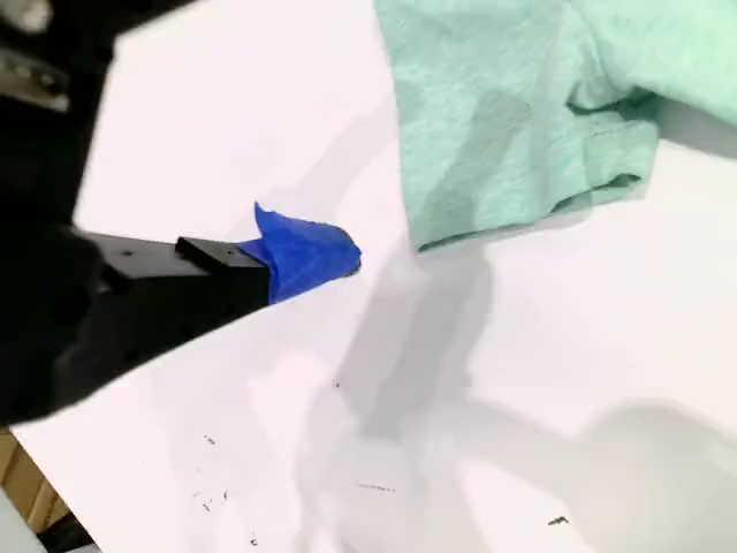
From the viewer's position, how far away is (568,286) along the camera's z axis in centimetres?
10.9

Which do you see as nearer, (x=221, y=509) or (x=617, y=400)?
(x=617, y=400)

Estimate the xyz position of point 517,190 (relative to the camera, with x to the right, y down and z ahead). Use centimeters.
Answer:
(3.6, -2.3, 11.3)

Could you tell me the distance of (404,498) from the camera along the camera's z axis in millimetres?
131

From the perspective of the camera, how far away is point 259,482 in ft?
0.56

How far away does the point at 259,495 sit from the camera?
0.555 ft

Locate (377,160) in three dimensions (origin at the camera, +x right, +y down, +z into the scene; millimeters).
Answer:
(2, -39, 146)

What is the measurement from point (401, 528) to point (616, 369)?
0.07m

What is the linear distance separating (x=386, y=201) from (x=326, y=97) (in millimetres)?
46

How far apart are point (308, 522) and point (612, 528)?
96 mm

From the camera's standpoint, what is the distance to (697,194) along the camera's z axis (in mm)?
94

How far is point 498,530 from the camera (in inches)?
4.46

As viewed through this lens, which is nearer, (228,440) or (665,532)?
(665,532)

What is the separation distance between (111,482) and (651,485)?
0.799 ft

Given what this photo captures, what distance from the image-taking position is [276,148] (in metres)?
0.17

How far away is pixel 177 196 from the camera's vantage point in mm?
197

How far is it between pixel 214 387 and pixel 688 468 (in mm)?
164

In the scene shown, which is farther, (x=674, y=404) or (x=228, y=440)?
(x=228, y=440)

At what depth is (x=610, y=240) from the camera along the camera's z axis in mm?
103

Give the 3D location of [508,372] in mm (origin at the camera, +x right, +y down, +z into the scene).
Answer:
(35, 23, 116)
